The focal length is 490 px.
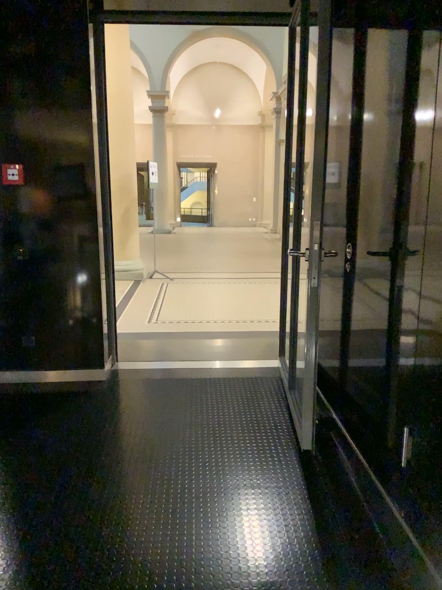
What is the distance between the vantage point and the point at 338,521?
85.7 inches

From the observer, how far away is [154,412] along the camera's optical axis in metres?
3.15

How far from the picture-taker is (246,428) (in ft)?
9.69

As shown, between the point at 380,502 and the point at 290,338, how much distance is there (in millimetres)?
1230

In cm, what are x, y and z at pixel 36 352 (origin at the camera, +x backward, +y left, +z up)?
(-360, 135, -47)

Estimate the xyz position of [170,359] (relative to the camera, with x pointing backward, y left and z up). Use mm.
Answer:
(-4074, 414, -591)

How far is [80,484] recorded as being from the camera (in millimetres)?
2422

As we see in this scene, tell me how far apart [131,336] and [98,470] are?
7.06 feet

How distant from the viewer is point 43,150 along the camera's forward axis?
3270 millimetres

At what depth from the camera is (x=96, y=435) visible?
2.86 metres

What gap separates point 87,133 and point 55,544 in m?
2.43

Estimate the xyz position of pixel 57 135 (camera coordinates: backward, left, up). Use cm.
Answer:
(-326, 108, 102)

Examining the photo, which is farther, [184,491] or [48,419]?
[48,419]

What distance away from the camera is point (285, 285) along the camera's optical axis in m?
3.12

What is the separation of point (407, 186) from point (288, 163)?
2.75ft

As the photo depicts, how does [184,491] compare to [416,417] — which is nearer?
[416,417]

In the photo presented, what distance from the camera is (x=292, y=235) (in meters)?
3.03

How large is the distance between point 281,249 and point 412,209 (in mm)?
934

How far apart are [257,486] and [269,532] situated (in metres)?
0.31

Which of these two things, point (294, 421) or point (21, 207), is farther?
point (21, 207)

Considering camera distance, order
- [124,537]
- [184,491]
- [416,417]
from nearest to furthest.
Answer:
[416,417], [124,537], [184,491]

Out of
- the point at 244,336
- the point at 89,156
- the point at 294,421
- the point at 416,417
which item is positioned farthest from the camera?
the point at 244,336

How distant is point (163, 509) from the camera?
2254 millimetres
